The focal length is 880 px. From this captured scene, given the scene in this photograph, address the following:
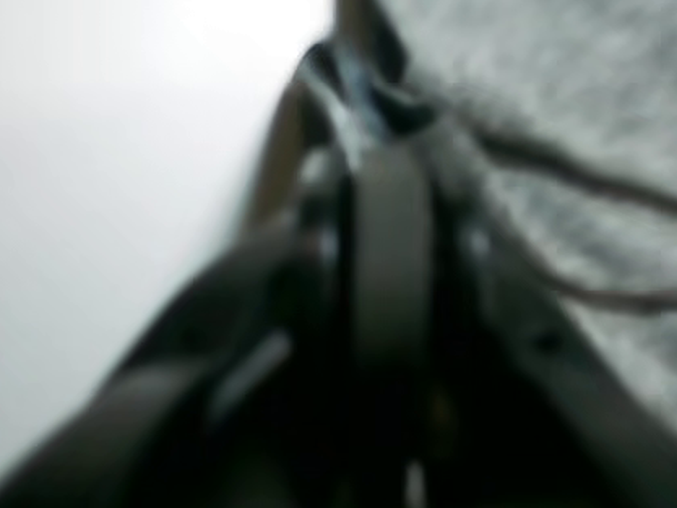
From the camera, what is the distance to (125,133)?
186mm

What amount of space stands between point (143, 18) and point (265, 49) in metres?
0.027

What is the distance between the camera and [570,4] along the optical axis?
0.226 metres

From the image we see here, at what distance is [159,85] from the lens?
19.0 cm

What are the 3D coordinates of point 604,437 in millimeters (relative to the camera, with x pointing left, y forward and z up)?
(-22, 73, -15)

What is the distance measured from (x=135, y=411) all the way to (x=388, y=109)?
136 mm

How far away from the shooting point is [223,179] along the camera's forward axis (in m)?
0.190

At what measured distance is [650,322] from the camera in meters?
0.214

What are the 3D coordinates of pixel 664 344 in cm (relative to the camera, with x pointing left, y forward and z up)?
(-8.0, 21.4, -2.2)

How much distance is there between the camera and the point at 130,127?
18.7 centimetres

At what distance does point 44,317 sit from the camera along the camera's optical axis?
0.573ft

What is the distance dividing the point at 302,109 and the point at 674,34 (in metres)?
0.108

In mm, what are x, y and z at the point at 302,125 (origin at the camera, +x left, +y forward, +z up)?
(8, 197, 28)

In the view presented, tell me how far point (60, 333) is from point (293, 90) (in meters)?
0.073

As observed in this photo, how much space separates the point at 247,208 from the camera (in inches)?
7.48

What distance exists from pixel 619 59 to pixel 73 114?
0.445 ft

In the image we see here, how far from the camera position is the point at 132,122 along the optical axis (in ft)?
0.613
